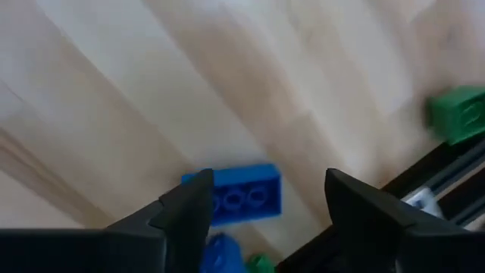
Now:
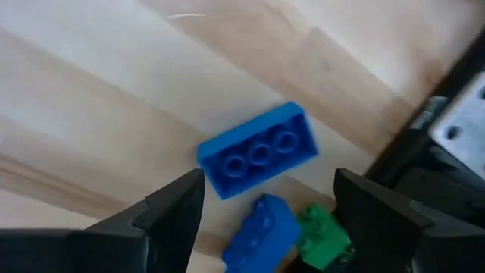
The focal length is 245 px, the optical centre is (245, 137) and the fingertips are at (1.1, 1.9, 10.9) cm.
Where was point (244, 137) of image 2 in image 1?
[224, 182]
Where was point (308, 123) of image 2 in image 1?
[279, 186]
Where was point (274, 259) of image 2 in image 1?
out of view
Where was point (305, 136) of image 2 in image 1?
[274, 196]
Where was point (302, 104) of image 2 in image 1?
[280, 167]
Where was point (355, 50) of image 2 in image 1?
[334, 138]
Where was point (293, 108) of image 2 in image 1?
[272, 170]
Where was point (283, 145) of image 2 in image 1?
[254, 199]
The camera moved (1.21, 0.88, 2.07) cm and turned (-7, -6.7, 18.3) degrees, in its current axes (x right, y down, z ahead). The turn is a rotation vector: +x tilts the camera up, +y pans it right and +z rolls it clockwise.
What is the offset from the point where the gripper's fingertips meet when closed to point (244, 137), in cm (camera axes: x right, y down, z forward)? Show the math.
Match in image 1: (224, 182)
Lens distortion: small
With the camera's turn undone = (224, 182) rotated by (7, 6.7, -18.3) degrees = (263, 152)
Disparity in x = 263 - 244 = 19 px
Pixels from centre = 263 - 245 = 18 px
Depth = (focal length × move right - pixels from centre × move ahead) / disparity = (245 × 1.21 - 18 × 2.07) / 19 = (296.45 - 37.26) / 19 = 259.19 / 19 = 13.6 cm
Right of the camera = (x - centre x) × depth / focal length = (244 - 245) × 13.6 / 245 = -0.1 cm
Down from the camera = (y - centre y) × depth / focal length = (137 - 137) × 13.6 / 245 = 0.0 cm
Offset = (right, down, depth) - fingertips = (-0.1, 0.0, 13.6) - (1.1, 1.9, 10.9) = (-1.2, -1.9, 2.7) cm
Would closing now pinch that exact spot? no
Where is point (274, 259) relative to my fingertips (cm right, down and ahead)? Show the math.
Match in image 1: out of view, so can't triangulate
Depth by eye ≈ 15.8 cm
Right of the camera = (x - centre x) × depth / focal length = (274 - 245) × 15.8 / 245 = 1.9 cm
Down from the camera = (y - centre y) × depth / focal length = (259 - 137) × 15.8 / 245 = 7.9 cm
Offset = (right, down, depth) - fingertips = (1.9, 7.9, 15.8) - (1.1, 1.9, 10.9) = (0.8, 6.0, 4.9) cm
Would closing now pinch that exact spot? no
